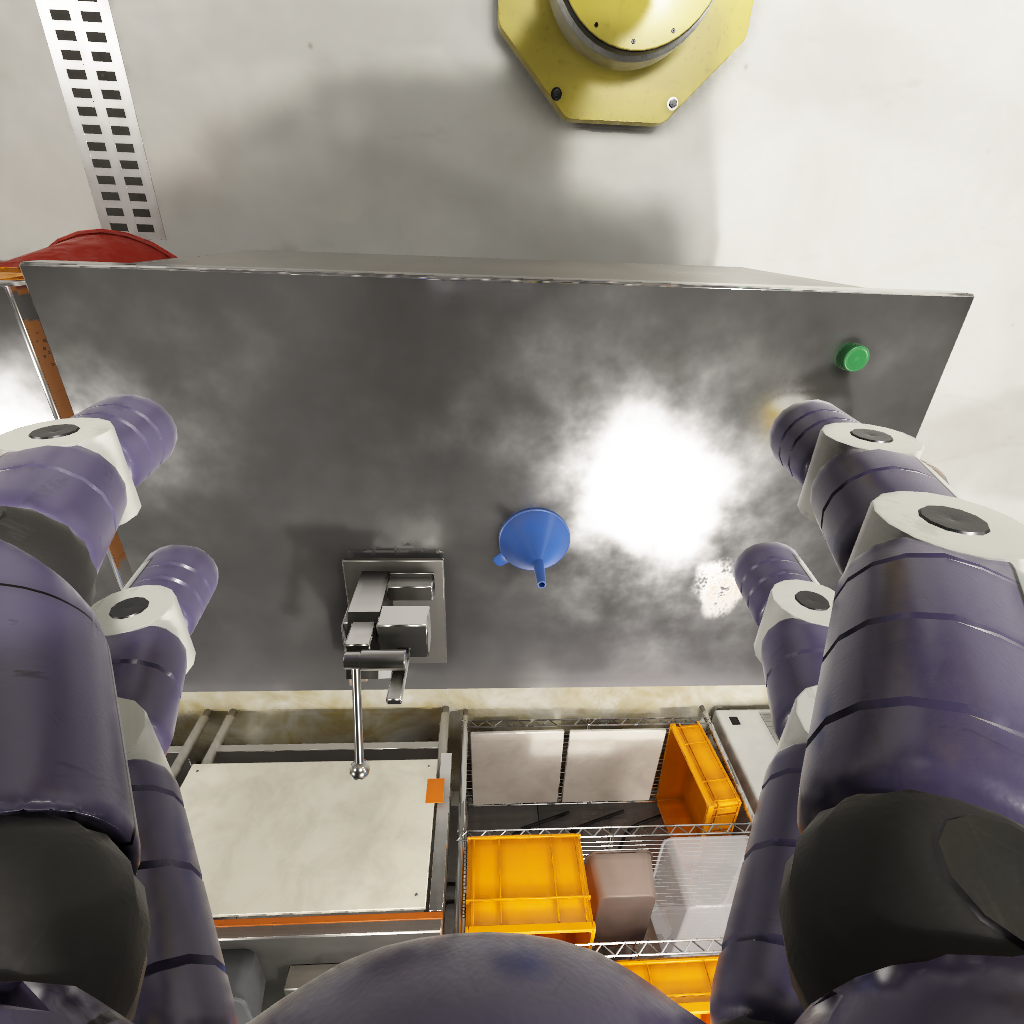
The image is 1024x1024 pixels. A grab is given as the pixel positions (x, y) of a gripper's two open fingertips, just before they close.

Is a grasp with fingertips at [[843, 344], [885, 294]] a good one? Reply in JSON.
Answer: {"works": false, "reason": "finger_hits_object"}

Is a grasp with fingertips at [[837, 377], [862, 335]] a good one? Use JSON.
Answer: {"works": true}

